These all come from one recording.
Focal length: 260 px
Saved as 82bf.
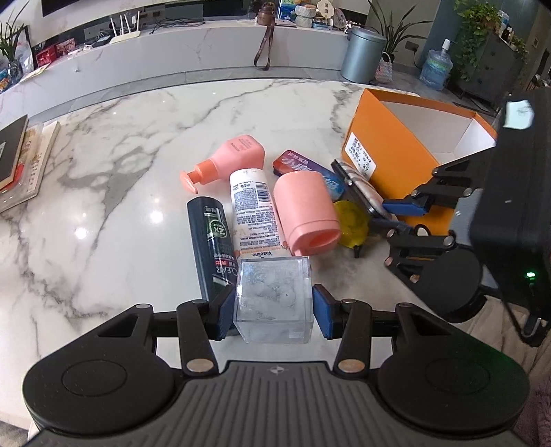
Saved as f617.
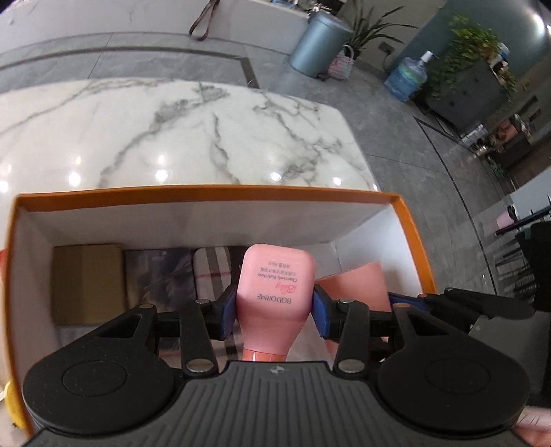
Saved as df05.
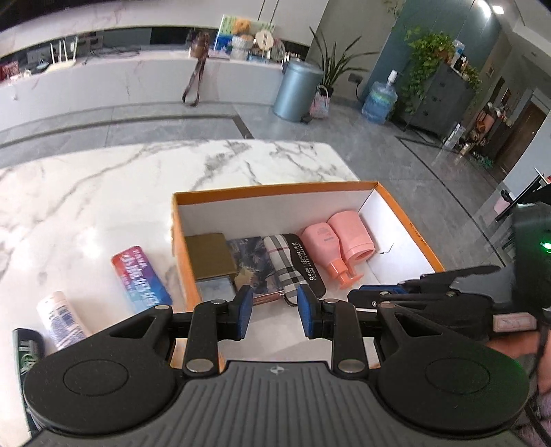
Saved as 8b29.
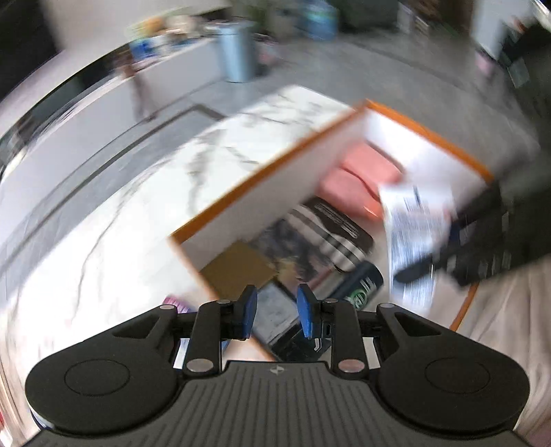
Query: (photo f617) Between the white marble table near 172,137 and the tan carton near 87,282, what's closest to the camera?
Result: the tan carton
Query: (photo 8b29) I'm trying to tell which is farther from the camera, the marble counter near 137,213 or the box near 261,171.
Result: the marble counter
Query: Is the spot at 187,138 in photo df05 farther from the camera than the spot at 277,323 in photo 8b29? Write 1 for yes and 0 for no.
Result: 1
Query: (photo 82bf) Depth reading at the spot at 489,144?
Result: 0.347 m
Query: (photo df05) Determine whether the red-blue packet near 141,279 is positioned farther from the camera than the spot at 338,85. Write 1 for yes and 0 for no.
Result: 0
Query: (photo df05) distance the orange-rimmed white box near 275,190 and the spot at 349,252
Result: 0.148 m
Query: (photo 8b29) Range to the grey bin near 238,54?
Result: 1.345 m
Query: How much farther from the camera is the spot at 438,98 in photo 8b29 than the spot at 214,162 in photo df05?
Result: 0.758 m
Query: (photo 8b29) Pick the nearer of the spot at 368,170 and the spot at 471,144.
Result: the spot at 368,170
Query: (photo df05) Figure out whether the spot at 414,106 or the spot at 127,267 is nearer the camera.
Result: the spot at 127,267
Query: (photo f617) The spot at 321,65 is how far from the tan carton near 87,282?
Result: 1.622 m
